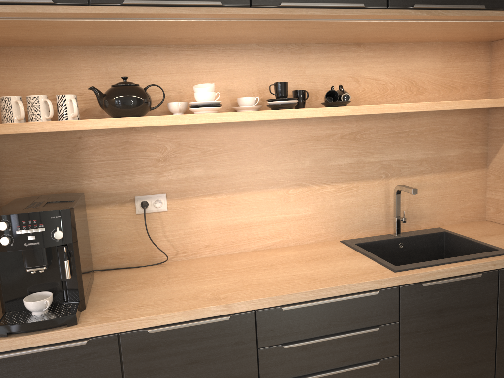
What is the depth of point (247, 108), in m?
2.055
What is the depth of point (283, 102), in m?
2.005
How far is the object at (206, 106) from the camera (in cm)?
191.3
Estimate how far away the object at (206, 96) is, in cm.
190.9
